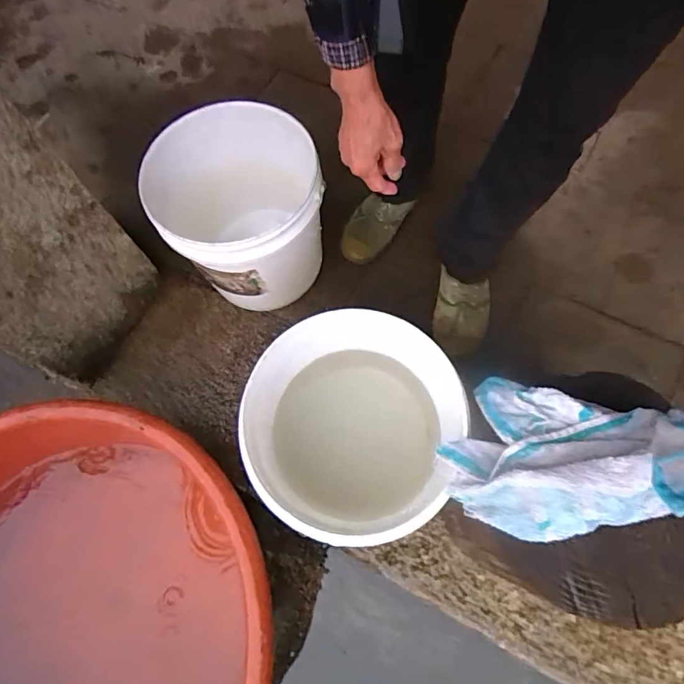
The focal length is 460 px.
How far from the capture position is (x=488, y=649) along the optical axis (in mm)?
766

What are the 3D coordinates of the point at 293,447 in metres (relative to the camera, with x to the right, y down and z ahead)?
(-0.072, 0.154, 0.698)

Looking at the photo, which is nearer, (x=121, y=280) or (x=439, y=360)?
(x=439, y=360)

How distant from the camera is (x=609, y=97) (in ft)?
1.55

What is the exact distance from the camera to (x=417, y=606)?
78.8cm

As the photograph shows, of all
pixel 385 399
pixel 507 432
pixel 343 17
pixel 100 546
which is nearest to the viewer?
pixel 343 17

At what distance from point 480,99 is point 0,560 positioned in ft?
4.55

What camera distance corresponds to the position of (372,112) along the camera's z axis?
1.440 feet

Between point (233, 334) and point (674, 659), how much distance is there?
82.9cm

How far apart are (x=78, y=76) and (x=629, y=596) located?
1.47 m

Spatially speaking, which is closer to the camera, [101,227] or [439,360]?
[439,360]

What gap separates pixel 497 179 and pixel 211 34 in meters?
0.97

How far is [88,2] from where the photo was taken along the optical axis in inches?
47.77

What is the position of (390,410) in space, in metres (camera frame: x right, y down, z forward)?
(0.079, 0.108, 0.750)

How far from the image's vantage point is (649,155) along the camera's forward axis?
1005 millimetres

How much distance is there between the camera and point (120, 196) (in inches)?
42.00

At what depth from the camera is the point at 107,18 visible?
3.903 ft

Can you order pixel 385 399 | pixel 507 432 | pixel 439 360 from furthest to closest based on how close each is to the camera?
pixel 385 399
pixel 439 360
pixel 507 432

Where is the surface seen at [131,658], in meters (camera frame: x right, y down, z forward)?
(-0.344, 0.514, 0.800)

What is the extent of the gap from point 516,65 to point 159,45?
0.93 meters

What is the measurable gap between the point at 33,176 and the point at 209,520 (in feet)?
1.70

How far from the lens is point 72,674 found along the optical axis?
758 mm

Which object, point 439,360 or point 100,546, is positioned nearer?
point 439,360
